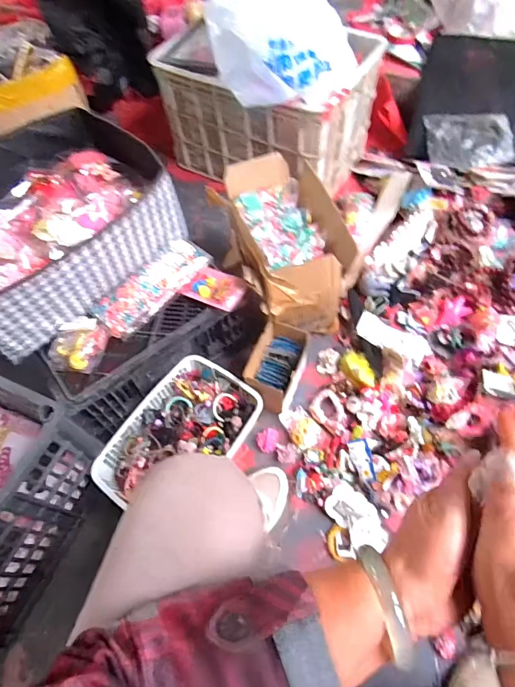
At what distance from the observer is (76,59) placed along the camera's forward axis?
124.4 cm

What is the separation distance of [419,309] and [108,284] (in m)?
0.657

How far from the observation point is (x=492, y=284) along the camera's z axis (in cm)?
90.4

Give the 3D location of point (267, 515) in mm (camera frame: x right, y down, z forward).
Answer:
(18, 301, 733)

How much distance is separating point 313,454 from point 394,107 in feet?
3.337

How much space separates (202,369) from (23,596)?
1.607 ft

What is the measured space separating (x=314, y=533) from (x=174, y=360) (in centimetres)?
41.3

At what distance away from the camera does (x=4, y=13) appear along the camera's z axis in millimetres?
1506

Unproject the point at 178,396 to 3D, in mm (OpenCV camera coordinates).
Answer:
(-160, 107, 850)

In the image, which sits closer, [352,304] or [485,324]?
[485,324]

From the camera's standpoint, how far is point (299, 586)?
273mm

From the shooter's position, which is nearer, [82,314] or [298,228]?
[82,314]

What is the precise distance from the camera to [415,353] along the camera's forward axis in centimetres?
90.5

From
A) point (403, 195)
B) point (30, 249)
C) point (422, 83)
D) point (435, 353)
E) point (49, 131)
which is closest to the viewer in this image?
point (30, 249)

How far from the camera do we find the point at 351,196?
116.5 cm

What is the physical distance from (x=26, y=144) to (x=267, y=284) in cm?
53.4

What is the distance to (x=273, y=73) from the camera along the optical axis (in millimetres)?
829

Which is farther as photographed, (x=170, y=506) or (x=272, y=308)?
(x=272, y=308)

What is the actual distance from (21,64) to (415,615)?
1433mm

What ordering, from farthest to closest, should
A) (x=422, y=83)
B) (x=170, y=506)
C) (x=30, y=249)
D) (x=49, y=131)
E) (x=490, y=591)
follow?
(x=422, y=83), (x=49, y=131), (x=30, y=249), (x=170, y=506), (x=490, y=591)

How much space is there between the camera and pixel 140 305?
2.441 ft

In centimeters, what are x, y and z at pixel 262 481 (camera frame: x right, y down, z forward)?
(0.9, 25.0, 75.9)

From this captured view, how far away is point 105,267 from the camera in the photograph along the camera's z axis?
0.715 m
